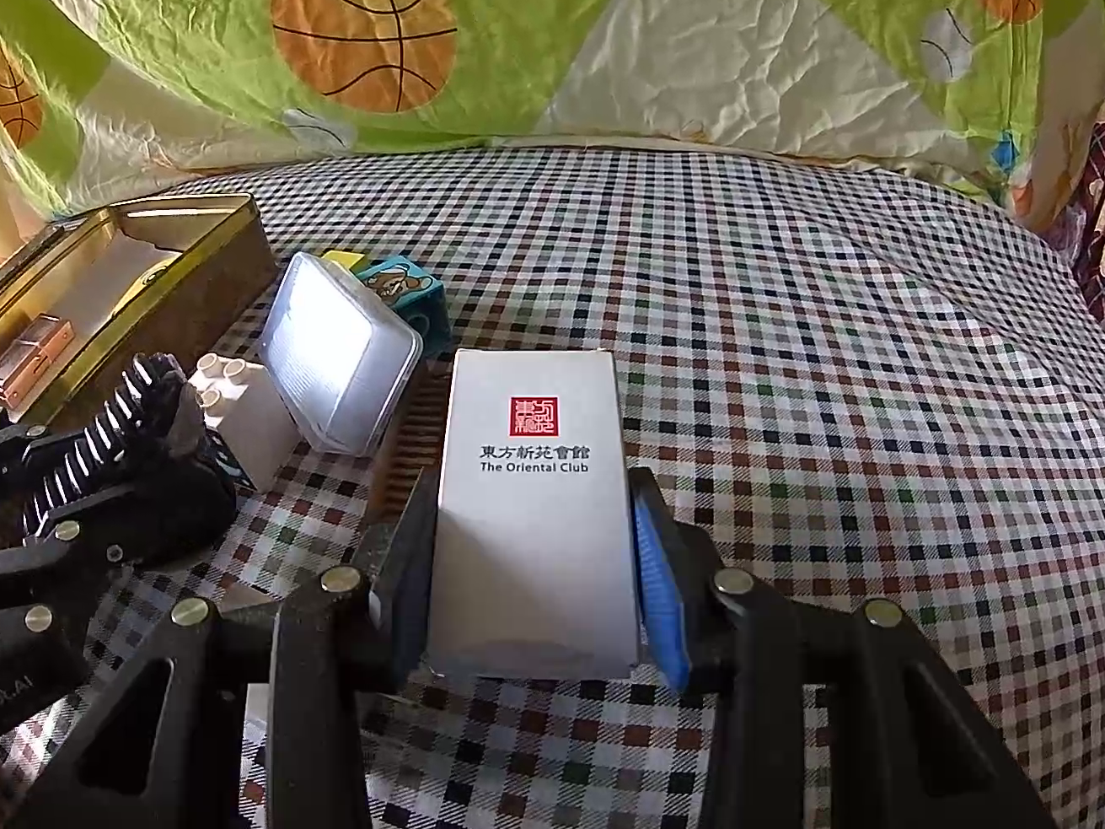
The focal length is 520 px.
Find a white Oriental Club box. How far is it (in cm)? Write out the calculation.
Location: (533, 552)
Edge pixels: (438, 513), (629, 516)
Size in pixels = sqrt((629 - 438)**2 + (516 - 513)**2) = 191 px
Physical size ~ 3.9 cm
Depth = focal length * physical size / size in pixels = 520 * 3.9 / 191 = 10.6 cm
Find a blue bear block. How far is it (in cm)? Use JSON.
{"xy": [407, 289], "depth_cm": 21.0}
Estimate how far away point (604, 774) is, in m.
0.096
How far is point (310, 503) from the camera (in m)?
0.166
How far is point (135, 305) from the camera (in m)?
0.185
